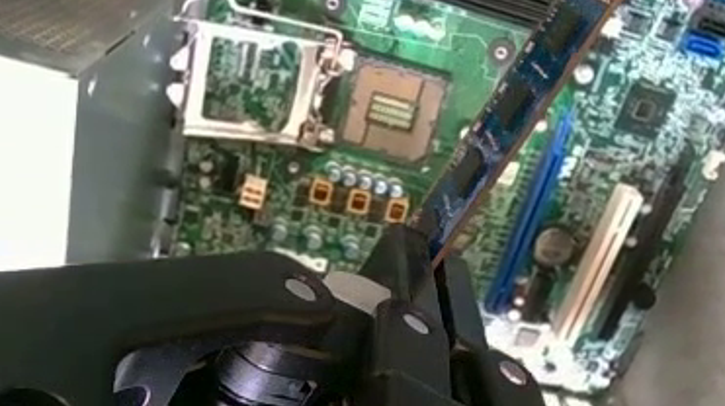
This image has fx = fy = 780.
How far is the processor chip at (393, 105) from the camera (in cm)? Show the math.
Real size ≈ 3.8 cm
Edge pixels: (381, 150), (404, 67)
Size in the image = √((404 − 381)² + (150 − 67)²) = 86 px
Depth = focal length × real size ÷ size in the image = 780 × 3.8 ÷ 86 = 34.5 cm
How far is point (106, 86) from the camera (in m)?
0.22
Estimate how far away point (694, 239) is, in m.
0.38
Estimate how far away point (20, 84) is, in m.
0.20
